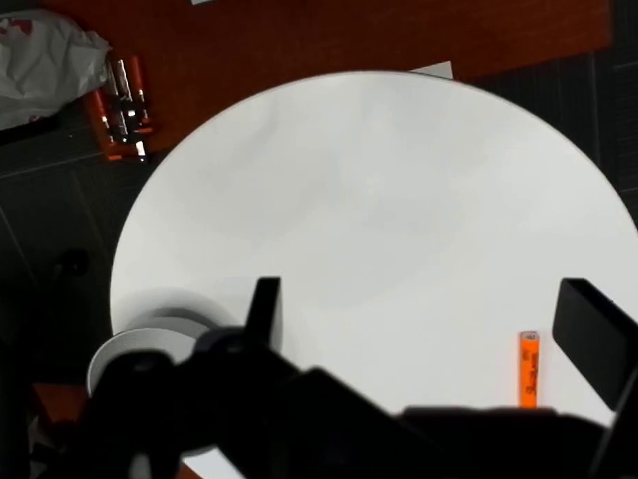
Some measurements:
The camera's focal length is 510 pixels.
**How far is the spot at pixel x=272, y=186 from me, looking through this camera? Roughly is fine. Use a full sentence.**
The camera depth at the spot at pixel x=272, y=186 is 0.52 metres.

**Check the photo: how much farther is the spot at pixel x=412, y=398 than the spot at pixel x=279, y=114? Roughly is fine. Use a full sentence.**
Along the optical axis, the spot at pixel x=412, y=398 lies beyond the spot at pixel x=279, y=114 by 0.11 metres.

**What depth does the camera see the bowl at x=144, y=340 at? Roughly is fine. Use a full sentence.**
The camera depth at the bowl at x=144, y=340 is 0.54 metres.

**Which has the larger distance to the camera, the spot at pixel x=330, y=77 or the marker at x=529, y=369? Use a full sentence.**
Depth comparison of the spot at pixel x=330, y=77 and the marker at x=529, y=369: the farther is the marker at x=529, y=369.

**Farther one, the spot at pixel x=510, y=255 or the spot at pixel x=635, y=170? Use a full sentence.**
In this photo, of the spot at pixel x=510, y=255 and the spot at pixel x=635, y=170, the more distant one is the spot at pixel x=635, y=170.

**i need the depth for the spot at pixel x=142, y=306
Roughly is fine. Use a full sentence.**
The camera sees the spot at pixel x=142, y=306 at a depth of 0.59 metres.

